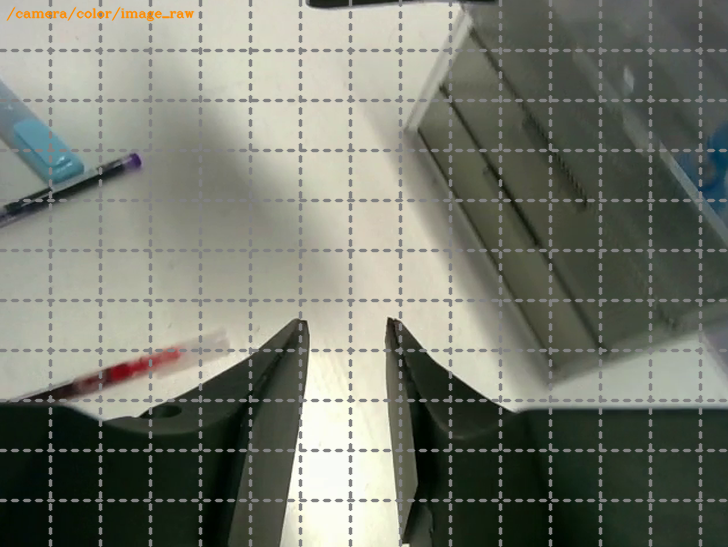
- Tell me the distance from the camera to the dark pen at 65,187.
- Approximately 29.0 cm.
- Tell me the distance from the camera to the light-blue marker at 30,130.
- Approximately 29.3 cm.
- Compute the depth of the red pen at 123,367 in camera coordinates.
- I'd estimate 25.5 cm.
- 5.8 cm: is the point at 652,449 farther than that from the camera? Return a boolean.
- false
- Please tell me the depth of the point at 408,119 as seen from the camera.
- I'd say 41.4 cm.
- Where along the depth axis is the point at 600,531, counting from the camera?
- Approximately 2.9 cm.
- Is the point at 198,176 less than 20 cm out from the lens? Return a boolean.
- false
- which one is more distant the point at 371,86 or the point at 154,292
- The point at 371,86 is further.
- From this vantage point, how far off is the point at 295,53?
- The camera is 41.7 cm from the point at 295,53.
